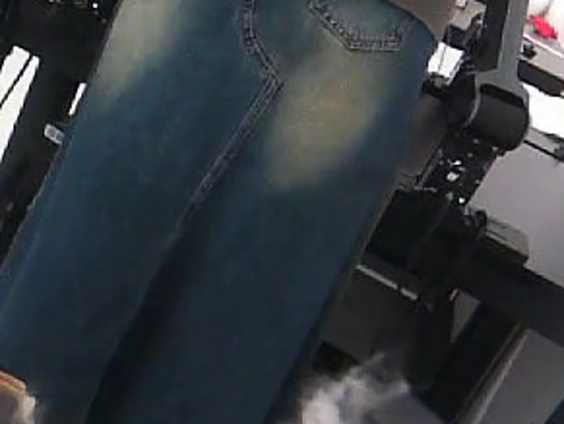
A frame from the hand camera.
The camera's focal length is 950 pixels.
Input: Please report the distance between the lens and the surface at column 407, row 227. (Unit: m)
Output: 1.22 metres.
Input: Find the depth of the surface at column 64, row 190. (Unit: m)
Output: 1.06 metres.
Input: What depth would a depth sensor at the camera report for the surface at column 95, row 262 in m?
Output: 1.06 metres.
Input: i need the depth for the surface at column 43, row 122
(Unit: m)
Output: 1.97 metres.
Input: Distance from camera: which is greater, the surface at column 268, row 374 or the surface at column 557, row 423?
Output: The surface at column 557, row 423.
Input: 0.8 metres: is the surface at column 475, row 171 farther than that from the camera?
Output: Yes.
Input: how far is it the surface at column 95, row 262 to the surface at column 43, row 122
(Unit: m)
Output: 0.99 metres.
